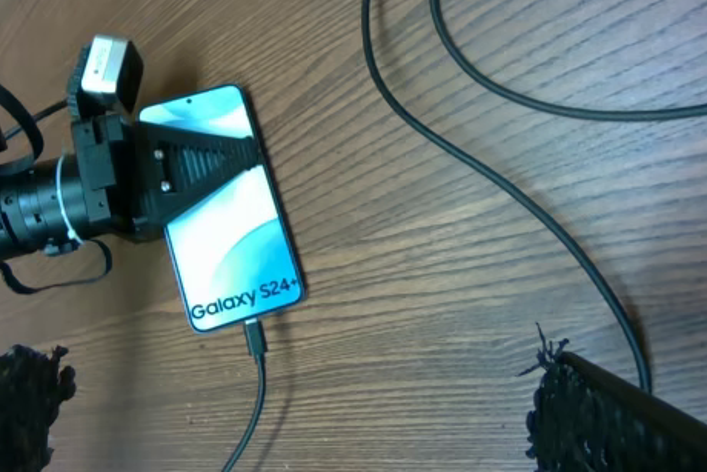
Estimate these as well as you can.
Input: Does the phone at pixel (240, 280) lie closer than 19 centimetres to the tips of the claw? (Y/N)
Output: N
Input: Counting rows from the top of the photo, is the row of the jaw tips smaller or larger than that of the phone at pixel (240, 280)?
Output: larger
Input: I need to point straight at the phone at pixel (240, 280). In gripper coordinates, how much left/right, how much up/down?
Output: left by 4.4 centimetres and down by 12.3 centimetres
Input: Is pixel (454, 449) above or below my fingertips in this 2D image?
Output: below
